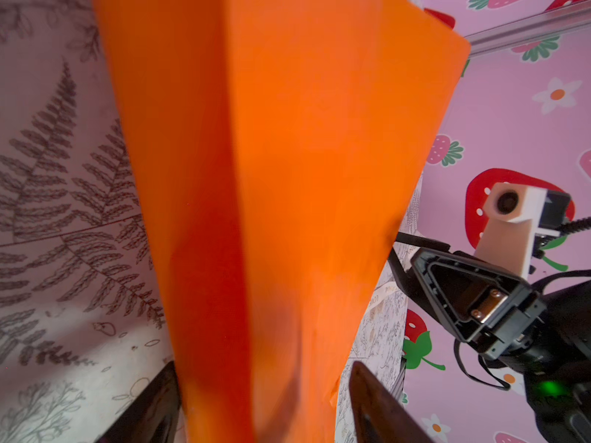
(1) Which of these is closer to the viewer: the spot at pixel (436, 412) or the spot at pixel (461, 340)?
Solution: The spot at pixel (461, 340).
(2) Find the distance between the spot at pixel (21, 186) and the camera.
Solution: 0.068 metres.
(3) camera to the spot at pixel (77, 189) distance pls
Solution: 0.080 metres.
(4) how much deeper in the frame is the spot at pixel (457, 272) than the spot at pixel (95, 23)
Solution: 0.164 metres.
